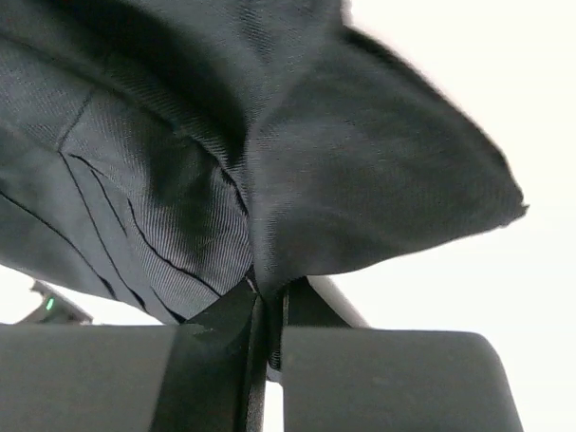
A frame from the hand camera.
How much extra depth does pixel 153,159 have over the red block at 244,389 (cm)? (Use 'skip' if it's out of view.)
skip
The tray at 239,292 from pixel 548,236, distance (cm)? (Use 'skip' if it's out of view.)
skip
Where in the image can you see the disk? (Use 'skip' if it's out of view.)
skip
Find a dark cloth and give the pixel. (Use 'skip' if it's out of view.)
343,177
